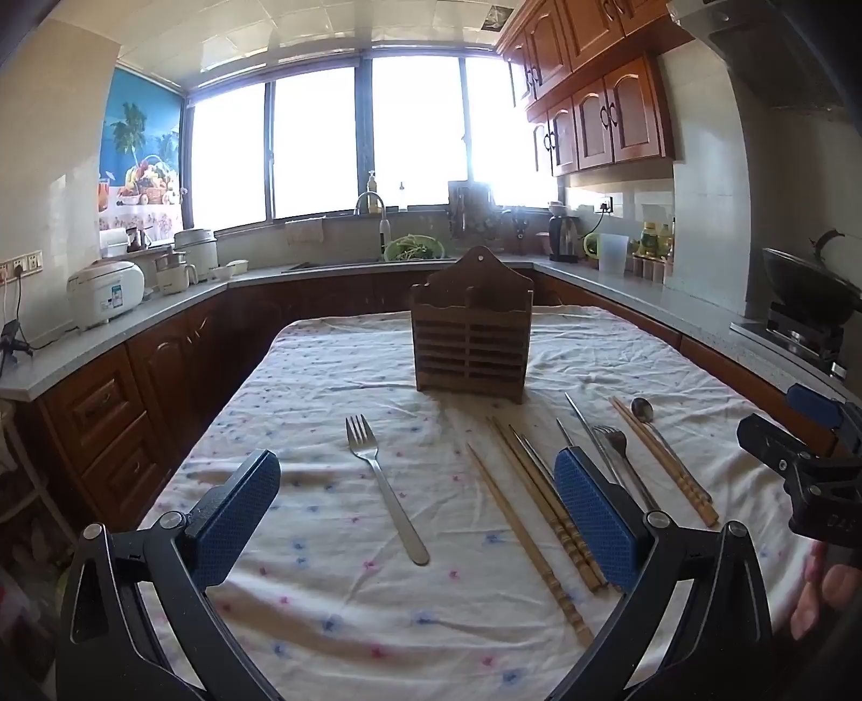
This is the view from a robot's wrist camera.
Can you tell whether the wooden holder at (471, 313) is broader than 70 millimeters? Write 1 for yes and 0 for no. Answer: 1
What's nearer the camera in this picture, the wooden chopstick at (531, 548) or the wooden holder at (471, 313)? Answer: The wooden chopstick
